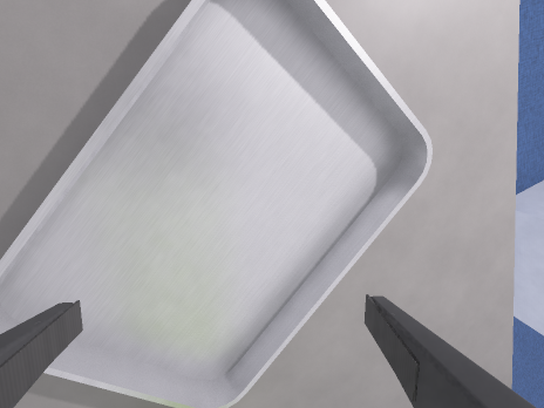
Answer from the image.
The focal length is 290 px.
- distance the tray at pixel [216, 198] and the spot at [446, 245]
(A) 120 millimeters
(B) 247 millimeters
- (B)
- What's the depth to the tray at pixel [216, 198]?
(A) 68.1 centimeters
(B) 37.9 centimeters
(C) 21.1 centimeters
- (C)
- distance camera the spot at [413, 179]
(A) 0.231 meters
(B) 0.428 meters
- (A)
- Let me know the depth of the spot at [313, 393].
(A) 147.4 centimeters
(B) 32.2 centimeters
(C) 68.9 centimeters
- (B)
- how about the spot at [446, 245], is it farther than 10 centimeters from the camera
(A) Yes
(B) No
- (A)
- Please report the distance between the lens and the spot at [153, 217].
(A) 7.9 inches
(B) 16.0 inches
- (A)
